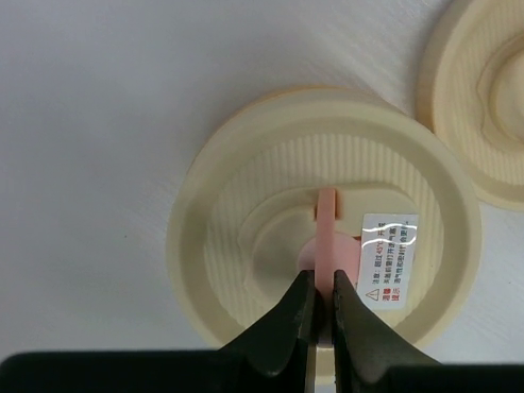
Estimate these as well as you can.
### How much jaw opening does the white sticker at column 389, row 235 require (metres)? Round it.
0.02 m

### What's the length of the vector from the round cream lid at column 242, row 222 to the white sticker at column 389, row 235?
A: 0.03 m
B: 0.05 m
B

